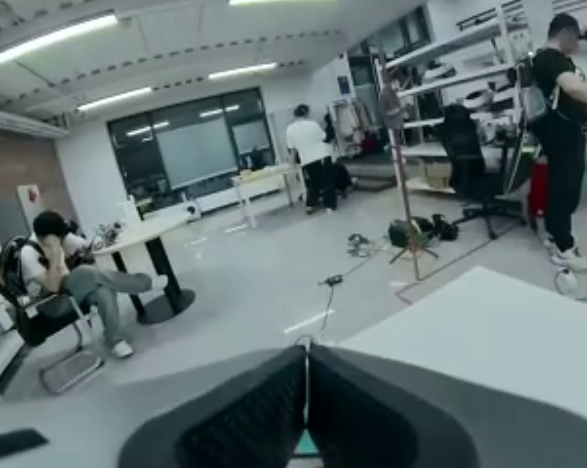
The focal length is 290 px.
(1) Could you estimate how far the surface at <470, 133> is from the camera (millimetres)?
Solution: 2544
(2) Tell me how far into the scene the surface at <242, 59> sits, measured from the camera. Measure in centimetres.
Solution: 515.4
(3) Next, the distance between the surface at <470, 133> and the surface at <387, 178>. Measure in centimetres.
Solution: 303.5
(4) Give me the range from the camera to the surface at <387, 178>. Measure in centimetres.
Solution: 557.6
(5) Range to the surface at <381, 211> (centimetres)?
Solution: 400.8
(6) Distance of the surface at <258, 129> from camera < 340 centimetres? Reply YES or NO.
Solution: NO.
